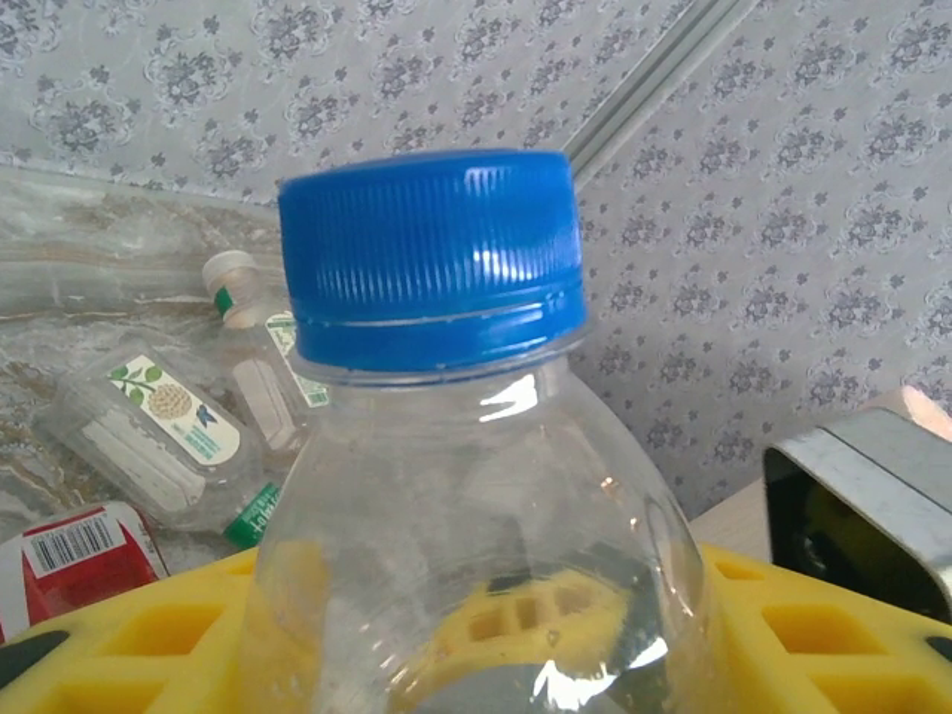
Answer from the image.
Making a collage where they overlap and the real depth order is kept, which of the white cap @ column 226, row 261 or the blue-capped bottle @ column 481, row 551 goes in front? the blue-capped bottle
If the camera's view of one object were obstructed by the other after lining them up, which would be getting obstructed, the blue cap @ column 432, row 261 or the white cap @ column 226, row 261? the white cap
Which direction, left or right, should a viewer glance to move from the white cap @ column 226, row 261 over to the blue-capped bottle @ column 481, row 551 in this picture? right
